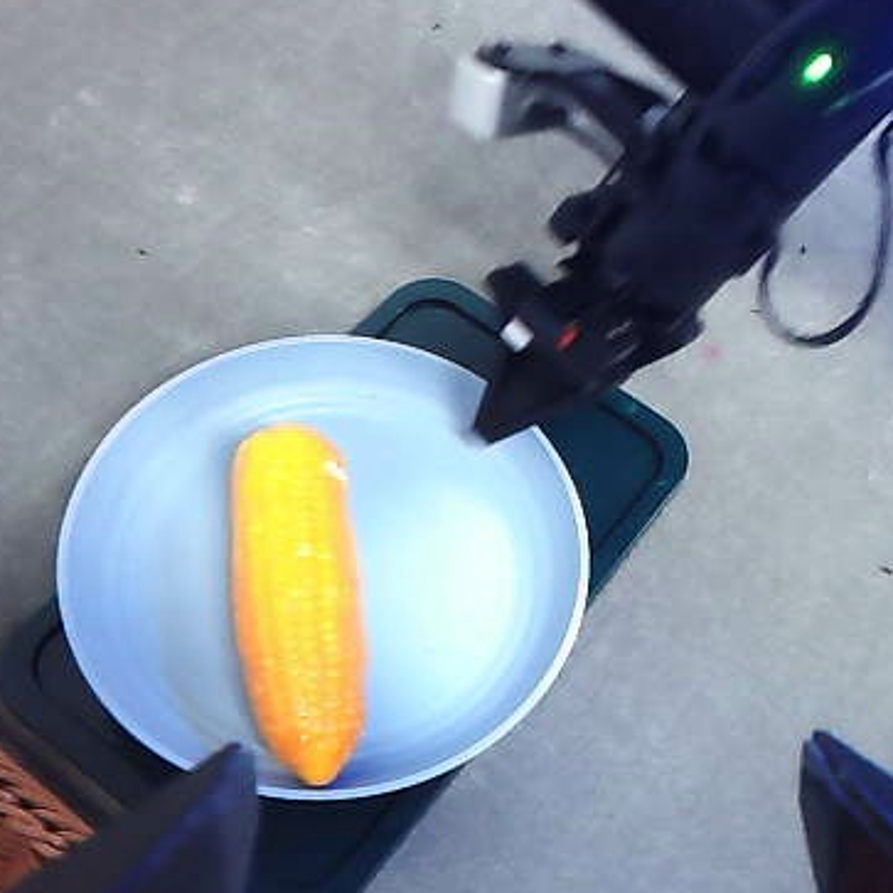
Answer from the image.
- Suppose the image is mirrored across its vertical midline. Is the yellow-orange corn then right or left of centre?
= right
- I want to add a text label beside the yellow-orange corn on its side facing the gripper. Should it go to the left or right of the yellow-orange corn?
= right
